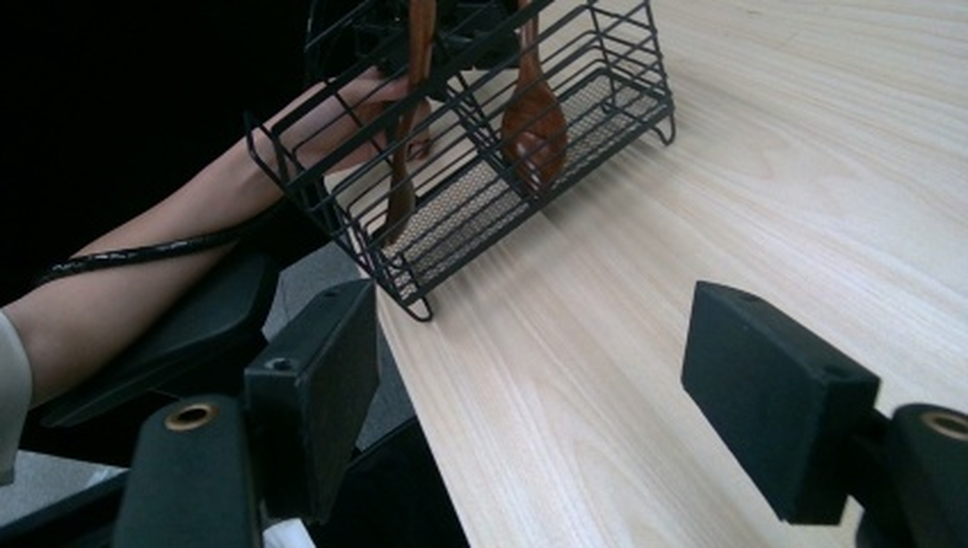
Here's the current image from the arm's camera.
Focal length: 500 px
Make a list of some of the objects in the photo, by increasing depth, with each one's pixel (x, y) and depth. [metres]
1. black chair: [220, 430]; 0.076 m
2. brown wooden spoon: [535, 140]; 0.286 m

